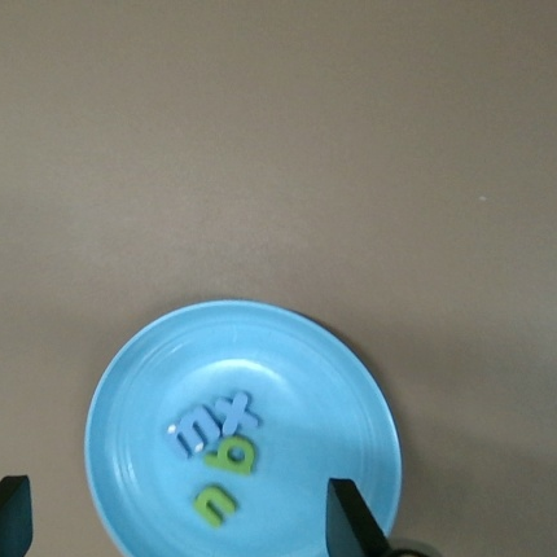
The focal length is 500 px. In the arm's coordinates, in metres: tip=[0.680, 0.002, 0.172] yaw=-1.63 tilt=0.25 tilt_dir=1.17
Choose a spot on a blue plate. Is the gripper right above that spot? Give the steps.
Blue plate: at (233, 404)
Spot straight below the gripper: (255, 410)
Error right in the picture ≈ -0.014 m
Error up in the picture ≈ 0.004 m
Picture right, in the arm's axes = (cos(yaw), sin(yaw)) = (cos(-1.63), sin(-1.63)) = (-0.059, -0.998)
Picture up, in the arm's axes = (-sin(yaw), cos(yaw)) = (0.998, -0.059)
Move = error right × picture right + error up × picture up = -0.014 × (-0.059, -0.998) + 0.004 × (0.998, -0.059) = (0.005, 0.014) m
Target = tip + move = (0.680, 0.002) + (0.005, 0.014) = (0.685, 0.016) m
Length of the move = √(0.005² + 0.014²) = 0.015 m
Lined up (within 0.02 m)? 0.015 < 0.02, so yes
